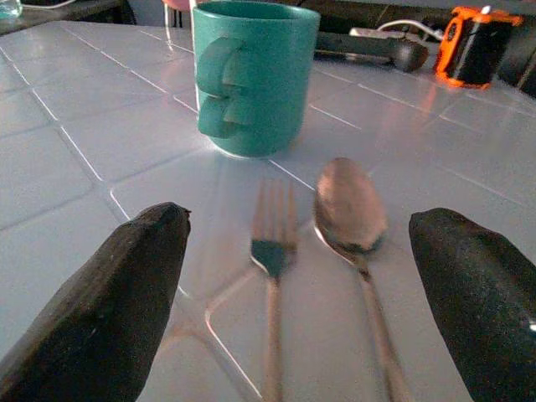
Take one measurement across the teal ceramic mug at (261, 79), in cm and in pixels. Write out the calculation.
True size ~ 7.3 cm
Opposite edges: (194, 72), (307, 85)
Apparent size = sqrt((307 - 194)**2 + (85 - 72)**2) = 114 px
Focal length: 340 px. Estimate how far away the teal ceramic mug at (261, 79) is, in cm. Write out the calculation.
Distance = focal length * true size / apparent size = 340 * 7.3 / 114 = 21.8 cm
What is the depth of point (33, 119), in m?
0.271
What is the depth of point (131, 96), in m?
0.325
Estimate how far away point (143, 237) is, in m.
0.074
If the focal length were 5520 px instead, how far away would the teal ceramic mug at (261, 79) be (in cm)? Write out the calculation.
Distance = focal length * true size / apparent size = 5520 * 7.3 / 114 = 353.5 cm
